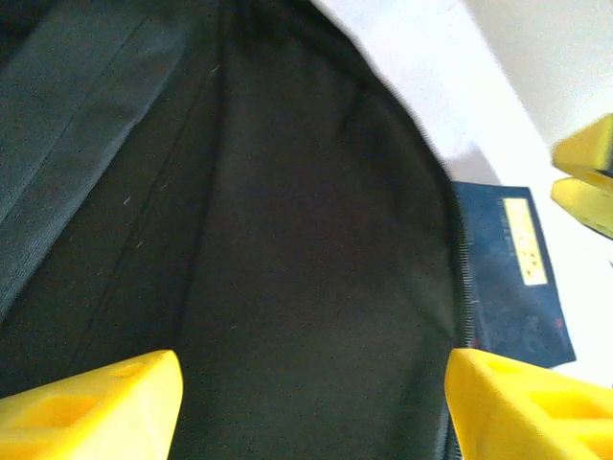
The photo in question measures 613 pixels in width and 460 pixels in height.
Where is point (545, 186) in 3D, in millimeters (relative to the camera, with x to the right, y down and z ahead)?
(309, -54, 484)

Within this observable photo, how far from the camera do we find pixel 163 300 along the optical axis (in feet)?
0.508

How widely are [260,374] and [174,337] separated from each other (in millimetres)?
38

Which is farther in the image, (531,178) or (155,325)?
(531,178)

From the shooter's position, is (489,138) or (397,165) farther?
(489,138)

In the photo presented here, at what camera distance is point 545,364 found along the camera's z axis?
35.6 centimetres

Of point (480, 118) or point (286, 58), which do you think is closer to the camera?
point (286, 58)

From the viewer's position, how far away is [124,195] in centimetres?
16.2

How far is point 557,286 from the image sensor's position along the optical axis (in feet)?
1.371

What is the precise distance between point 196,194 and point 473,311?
0.268 m

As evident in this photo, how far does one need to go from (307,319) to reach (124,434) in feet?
0.361

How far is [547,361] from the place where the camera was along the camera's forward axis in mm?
357

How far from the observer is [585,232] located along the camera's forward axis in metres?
0.497

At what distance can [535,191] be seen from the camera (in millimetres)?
466

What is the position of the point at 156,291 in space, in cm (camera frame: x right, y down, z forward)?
(-6.2, 2.6, 15.5)

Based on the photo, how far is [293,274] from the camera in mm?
179

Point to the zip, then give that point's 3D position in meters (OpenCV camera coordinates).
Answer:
(463, 288), at (0.089, 0.035, 0.215)

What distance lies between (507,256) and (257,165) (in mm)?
294
